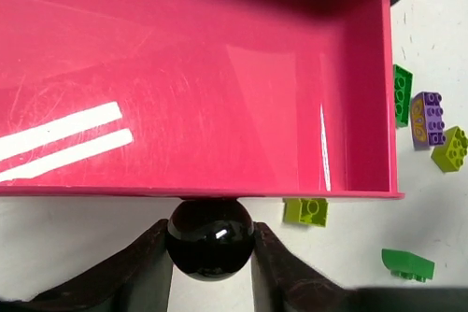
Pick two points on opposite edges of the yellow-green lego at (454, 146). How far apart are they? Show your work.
Physical size ~ 5.3 cm
Opposite edges: (440, 168), (464, 132)
Size in pixels = sqrt((464 - 440)**2 + (168 - 132)**2) = 43 px
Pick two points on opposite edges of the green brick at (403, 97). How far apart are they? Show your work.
Physical size ~ 6.7 cm
Opposite edges: (403, 68), (403, 126)
Size in pixels = 126 - 68 = 58 px
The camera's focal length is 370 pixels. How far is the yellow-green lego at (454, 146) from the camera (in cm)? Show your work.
Depth = focal length * physical size / size in pixels = 370 * 5.3 / 43 = 45.6 cm
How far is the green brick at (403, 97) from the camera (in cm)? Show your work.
Depth = focal length * physical size / size in pixels = 370 * 6.7 / 58 = 42.7 cm
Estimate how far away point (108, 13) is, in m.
0.141
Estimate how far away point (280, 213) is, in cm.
33.3
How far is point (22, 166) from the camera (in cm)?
13.4
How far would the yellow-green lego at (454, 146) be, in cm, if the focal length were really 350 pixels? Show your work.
Depth = focal length * physical size / size in pixels = 350 * 5.3 / 43 = 43.1 cm
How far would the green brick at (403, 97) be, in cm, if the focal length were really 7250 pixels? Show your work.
Depth = focal length * physical size / size in pixels = 7250 * 6.7 / 58 = 837.5 cm
